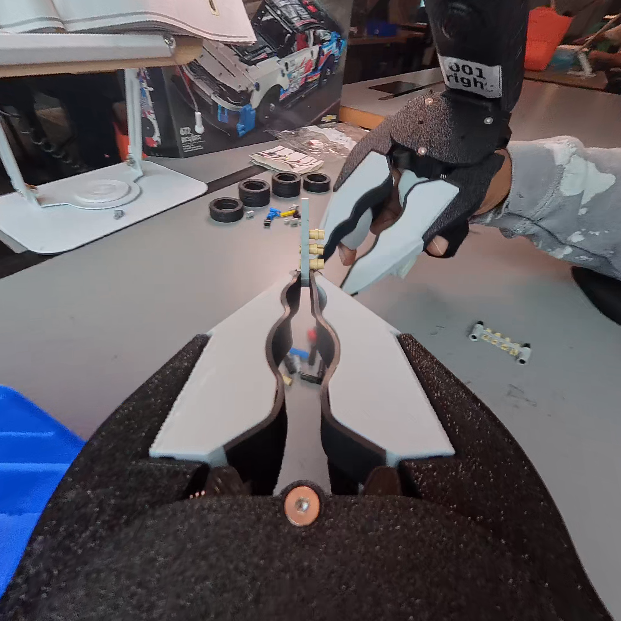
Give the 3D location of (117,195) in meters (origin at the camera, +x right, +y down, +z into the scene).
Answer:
(-0.244, -0.147, 0.392)

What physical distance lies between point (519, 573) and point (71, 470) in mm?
79

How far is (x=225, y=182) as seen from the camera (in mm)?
470

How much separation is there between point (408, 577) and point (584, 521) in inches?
8.48

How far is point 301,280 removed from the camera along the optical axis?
13.7 centimetres

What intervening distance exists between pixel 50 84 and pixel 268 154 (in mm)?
1710

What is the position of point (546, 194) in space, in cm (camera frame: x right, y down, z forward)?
(19.2, -9.4, 24.9)

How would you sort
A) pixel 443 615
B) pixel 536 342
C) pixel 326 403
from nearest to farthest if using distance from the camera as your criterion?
pixel 443 615 → pixel 326 403 → pixel 536 342

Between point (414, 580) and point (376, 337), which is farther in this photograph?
point (376, 337)

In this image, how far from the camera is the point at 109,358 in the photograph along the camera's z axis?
235 millimetres

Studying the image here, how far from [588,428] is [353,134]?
0.616 m

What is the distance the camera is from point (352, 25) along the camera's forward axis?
2632 mm

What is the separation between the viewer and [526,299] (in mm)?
319

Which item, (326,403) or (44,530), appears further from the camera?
(326,403)

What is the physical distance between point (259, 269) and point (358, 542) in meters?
0.295

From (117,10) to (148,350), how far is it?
12.41 inches

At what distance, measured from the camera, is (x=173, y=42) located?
0.334 meters

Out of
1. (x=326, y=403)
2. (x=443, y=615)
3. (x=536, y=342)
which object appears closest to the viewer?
(x=443, y=615)

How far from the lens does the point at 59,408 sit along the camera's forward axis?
20.5 cm

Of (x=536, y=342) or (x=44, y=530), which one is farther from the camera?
(x=536, y=342)

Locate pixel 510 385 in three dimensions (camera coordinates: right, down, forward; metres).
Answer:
(0.158, 0.059, 0.243)

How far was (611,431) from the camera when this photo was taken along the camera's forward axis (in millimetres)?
221

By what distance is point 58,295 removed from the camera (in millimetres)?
277
